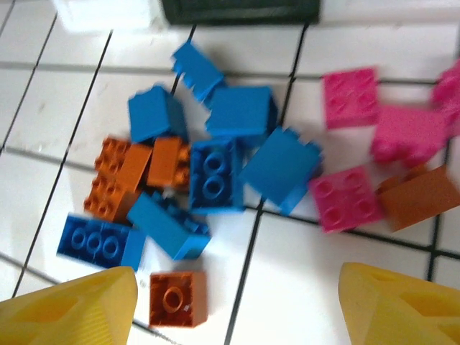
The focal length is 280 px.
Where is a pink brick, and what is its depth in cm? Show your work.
Location: (346, 199)
Edges: (317, 209), (372, 191)
Span in the image = √((372 − 317)² + (209 − 191)²) = 58 px
Physical span ≈ 3.0 cm
Depth = focal length × physical span ÷ span in the image = 280 × 3.0 ÷ 58 = 14.5 cm
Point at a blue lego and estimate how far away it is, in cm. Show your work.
Location: (106, 244)
Edges: (96, 265), (106, 222)
Span in the image = √((106 − 96)² + (265 − 222)²) = 44 px
Physical span ≈ 3.1 cm
Depth = focal length × physical span ÷ span in the image = 280 × 3.1 ÷ 44 = 19.7 cm
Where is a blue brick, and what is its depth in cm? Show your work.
Location: (280, 170)
Edges: (262, 195), (304, 144)
Span in the image = √((304 − 262)² + (195 − 144)²) = 66 px
Physical span ≈ 3.7 cm
Depth = focal length × physical span ÷ span in the image = 280 × 3.7 ÷ 66 = 15.7 cm
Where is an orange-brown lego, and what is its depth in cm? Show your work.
Location: (177, 292)
Edges: (150, 299), (206, 299)
Span in the image = 206 − 150 = 56 px
Physical span ≈ 3.5 cm
Depth = focal length × physical span ÷ span in the image = 280 × 3.5 ÷ 56 = 17.5 cm
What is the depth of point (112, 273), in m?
0.083
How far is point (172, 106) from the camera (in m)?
0.213
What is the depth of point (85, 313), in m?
0.064
